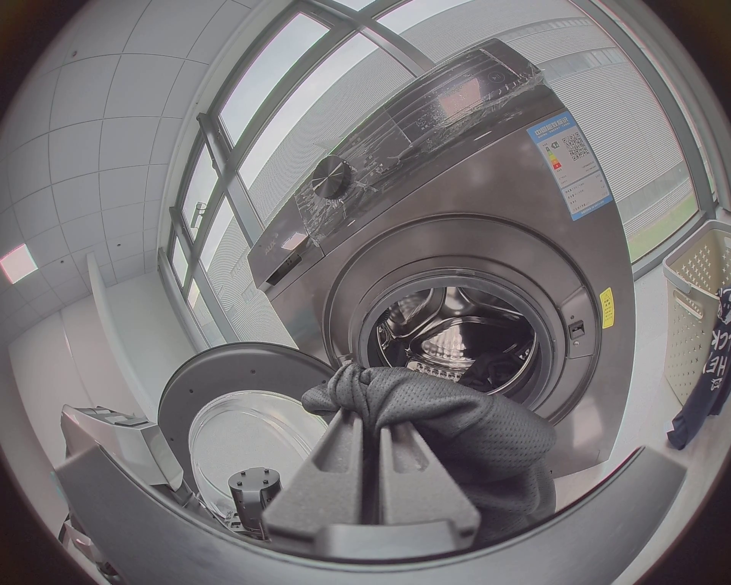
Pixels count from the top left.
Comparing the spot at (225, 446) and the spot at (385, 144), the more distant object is the spot at (225, 446).
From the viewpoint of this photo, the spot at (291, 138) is 1089 millimetres away.
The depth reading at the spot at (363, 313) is 319 millimetres.
